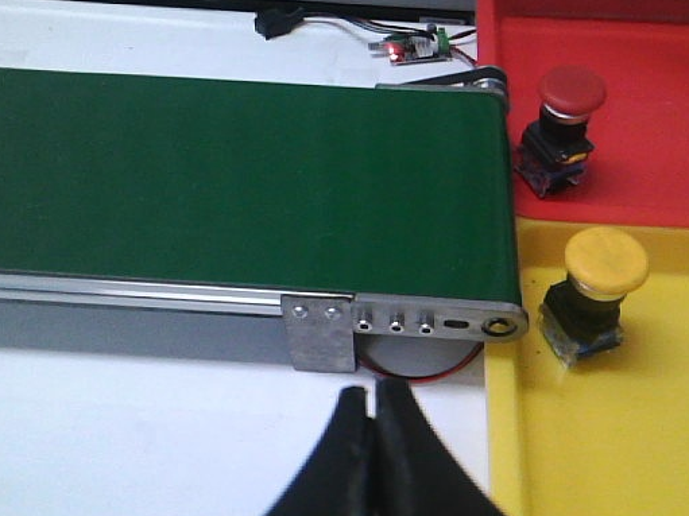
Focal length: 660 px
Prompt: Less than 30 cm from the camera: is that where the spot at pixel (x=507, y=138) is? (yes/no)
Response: no

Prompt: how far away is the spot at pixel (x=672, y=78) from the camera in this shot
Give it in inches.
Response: Its depth is about 19 in.

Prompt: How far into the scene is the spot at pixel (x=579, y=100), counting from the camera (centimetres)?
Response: Maybe 37 cm.

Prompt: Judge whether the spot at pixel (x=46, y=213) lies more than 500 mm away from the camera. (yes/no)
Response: no

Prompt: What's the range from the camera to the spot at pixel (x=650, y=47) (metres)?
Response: That's 0.51 m.

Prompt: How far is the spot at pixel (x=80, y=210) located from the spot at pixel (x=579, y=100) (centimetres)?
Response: Just about 27 cm.

